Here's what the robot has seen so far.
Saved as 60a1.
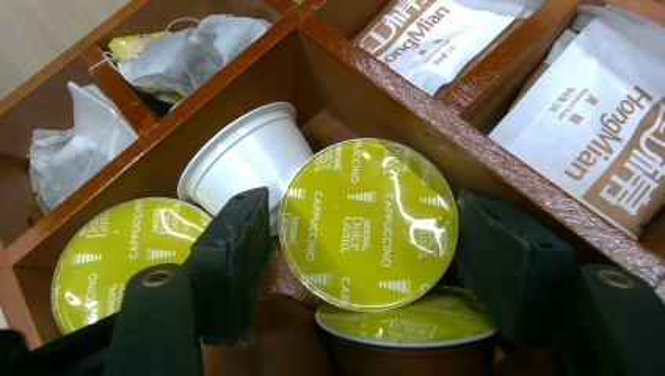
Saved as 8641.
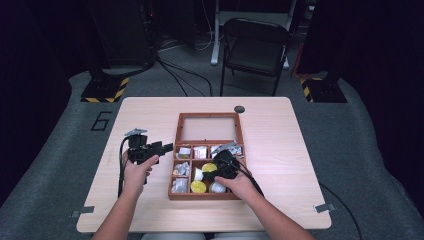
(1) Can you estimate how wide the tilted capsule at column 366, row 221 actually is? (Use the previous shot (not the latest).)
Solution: 4.6 cm
